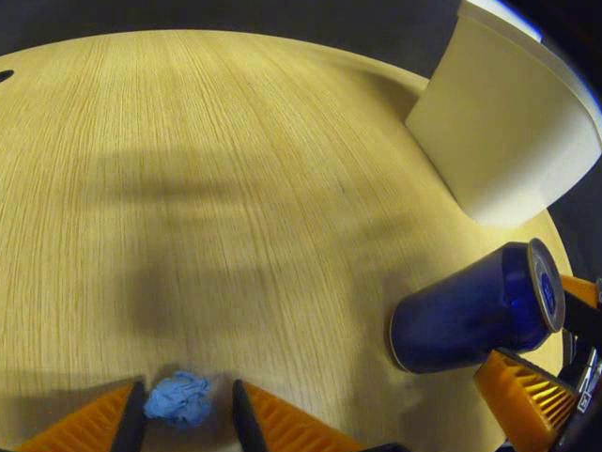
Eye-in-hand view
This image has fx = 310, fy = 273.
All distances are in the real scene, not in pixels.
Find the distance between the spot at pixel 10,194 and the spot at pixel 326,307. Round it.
23 centimeters
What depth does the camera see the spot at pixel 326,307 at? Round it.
18 centimeters
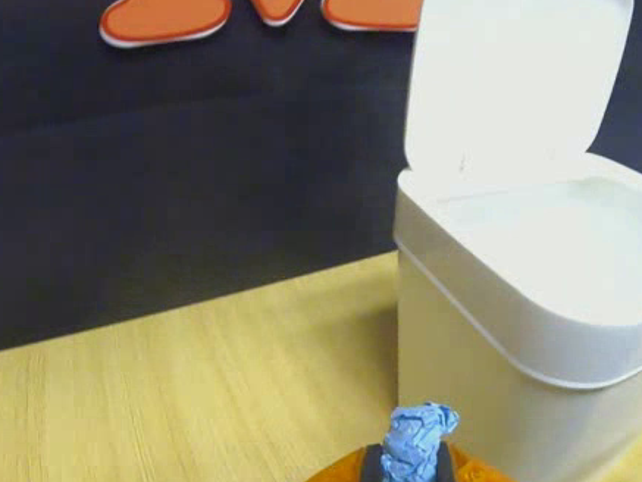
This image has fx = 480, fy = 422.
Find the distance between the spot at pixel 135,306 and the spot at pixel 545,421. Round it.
50 centimeters
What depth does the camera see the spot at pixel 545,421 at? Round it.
21 centimeters
